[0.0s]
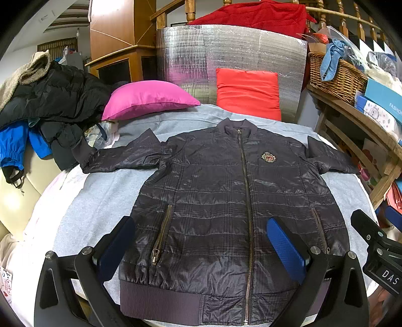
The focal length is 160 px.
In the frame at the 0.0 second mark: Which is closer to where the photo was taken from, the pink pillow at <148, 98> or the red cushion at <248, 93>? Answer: The pink pillow.
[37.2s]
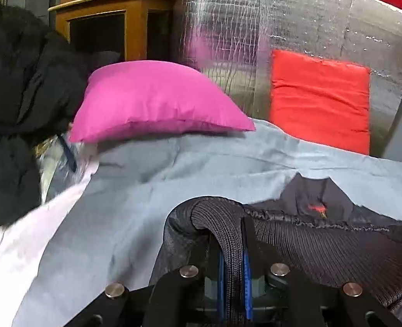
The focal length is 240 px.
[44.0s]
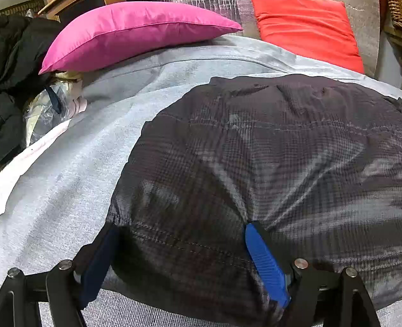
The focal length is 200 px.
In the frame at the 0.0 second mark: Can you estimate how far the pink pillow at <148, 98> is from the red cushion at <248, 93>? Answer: 22.5 inches.
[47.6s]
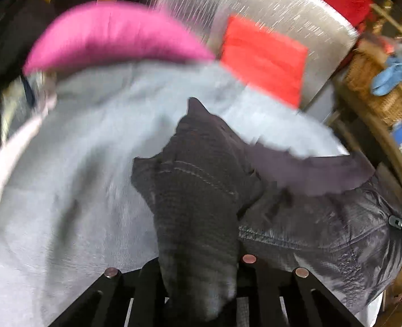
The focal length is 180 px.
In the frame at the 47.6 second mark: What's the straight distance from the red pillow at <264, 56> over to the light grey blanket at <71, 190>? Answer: 29.3 inches.
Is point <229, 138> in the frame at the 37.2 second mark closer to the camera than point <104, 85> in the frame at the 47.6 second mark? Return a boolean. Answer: False
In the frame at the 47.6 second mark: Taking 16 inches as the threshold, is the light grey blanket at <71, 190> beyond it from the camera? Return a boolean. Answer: False
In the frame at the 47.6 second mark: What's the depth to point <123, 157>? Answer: 9.8 inches.
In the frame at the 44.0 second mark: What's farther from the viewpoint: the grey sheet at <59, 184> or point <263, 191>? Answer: The grey sheet at <59, 184>.
